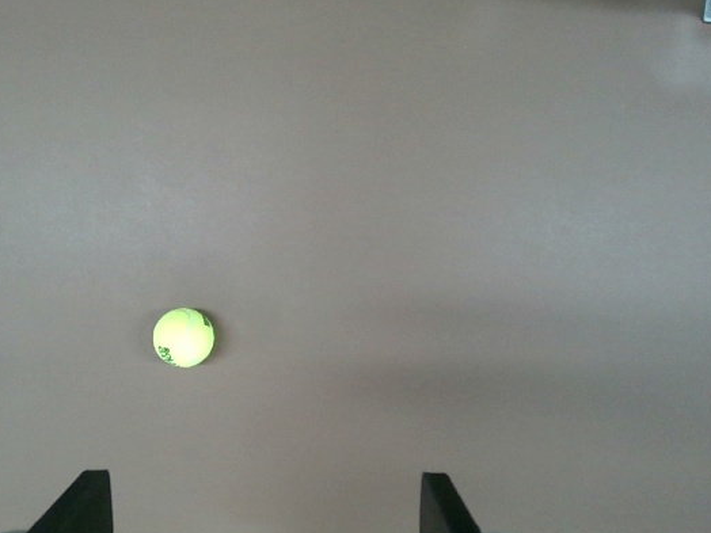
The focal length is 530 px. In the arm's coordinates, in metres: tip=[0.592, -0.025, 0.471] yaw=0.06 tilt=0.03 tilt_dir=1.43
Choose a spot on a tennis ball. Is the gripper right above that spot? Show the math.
Tennis ball: at (183, 338)
Spot straight below the gripper: (288, 333)
Offset right in the picture ≈ -0.116 m
Offset up in the picture ≈ 0.002 m
Picture right, in the arm's axes = (cos(yaw), sin(yaw)) = (cos(0.06), sin(0.06)) = (0.998, 0.060)
Picture up, in the arm's axes = (-sin(yaw), cos(yaw)) = (-0.060, 0.998)
Move = offset right * picture right + offset up * picture up = -0.116 * (0.998, 0.060) + 0.002 * (-0.060, 0.998) = (-0.116, -0.005) m
New position = tip + move = (0.592, -0.025) + (-0.116, -0.005) = (0.476, -0.030) m
Distance to move = sqrt((-0.116)^2 + (-0.005)^2) = 0.116 m
Lined up (within 0.02 m)? 0.116 >= 0.02, so no
